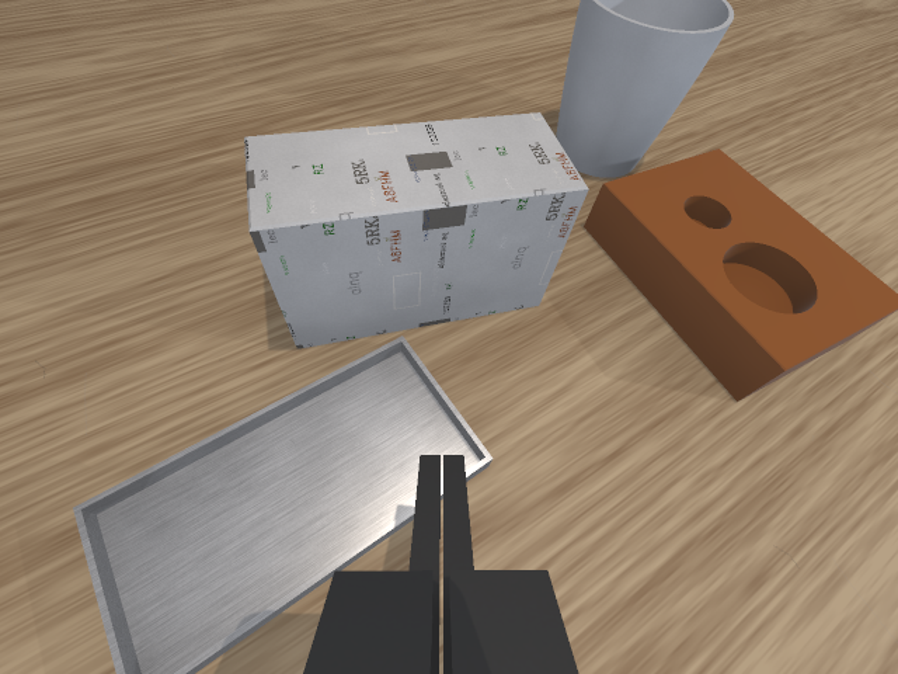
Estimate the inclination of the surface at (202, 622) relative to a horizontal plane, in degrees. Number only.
0
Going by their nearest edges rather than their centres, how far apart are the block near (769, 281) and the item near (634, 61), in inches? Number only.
0.9
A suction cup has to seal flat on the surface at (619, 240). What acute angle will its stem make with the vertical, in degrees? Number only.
90
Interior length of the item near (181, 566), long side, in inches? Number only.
4.5
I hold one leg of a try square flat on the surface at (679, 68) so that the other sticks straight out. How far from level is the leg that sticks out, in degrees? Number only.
5
